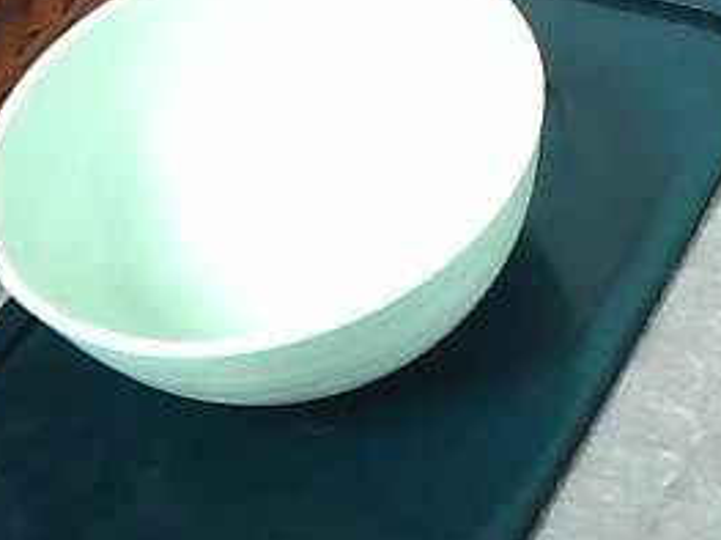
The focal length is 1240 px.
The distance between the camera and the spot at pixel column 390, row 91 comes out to 33.7 centimeters.
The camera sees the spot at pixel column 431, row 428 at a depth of 30.2 centimeters.
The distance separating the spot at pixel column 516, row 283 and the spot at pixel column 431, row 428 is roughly 4.8 centimeters.
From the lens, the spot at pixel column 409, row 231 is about 33.1 centimeters away.
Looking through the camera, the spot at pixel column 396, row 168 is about 33.8 centimeters away.
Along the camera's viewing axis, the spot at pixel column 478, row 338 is 31.5 centimeters out.
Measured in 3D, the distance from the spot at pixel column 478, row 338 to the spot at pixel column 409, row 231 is 3.6 centimeters.
